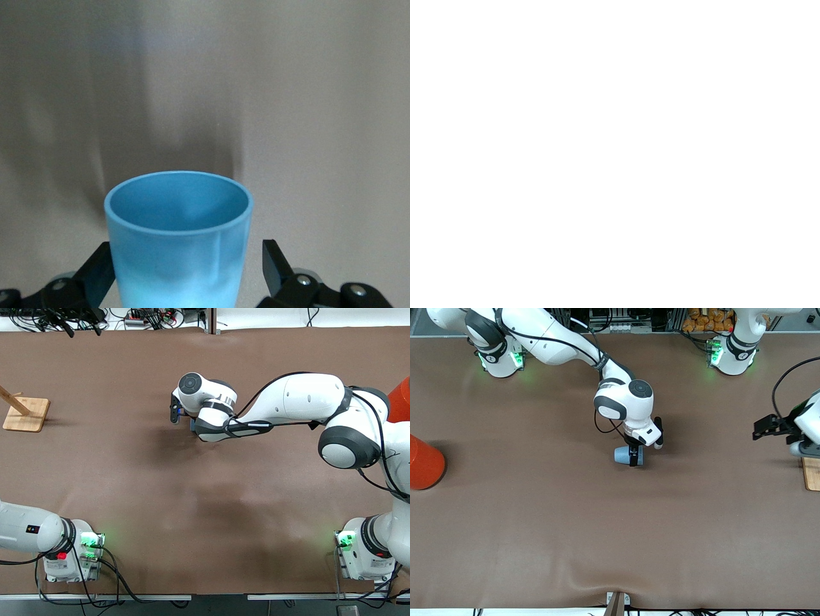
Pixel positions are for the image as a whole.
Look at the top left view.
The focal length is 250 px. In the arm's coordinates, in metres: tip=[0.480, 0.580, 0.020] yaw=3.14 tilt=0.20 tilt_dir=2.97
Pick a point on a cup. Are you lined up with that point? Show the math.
Cup: at (180, 257)
Spot straight below the gripper: (190, 245)
Offset right in the image ≈ -0.012 m
Offset up in the image ≈ 0.024 m (measured parallel to the ground, though from here the point appears below the landing spot)
Image right, in the arm's axes = (cos(yaw), sin(yaw)) = (cos(3.14), sin(3.14)) = (-1.000, 0.002)
Image up, in the arm's axes = (-sin(yaw), cos(yaw)) = (-0.002, -1.000)
Move = offset right × image right + offset up × image up = -0.012 × (-1.000, 0.002) + 0.024 × (-0.002, -1.000) = (0.012, -0.024) m
Target = tip + move = (0.480, 0.580) + (0.012, -0.024) = (0.492, 0.556) m
Distance to move = √(0.012² + (-0.024)²) = 0.027 m
Lined up (within 0.02 m)? 0.027 ≥ 0.02, so no
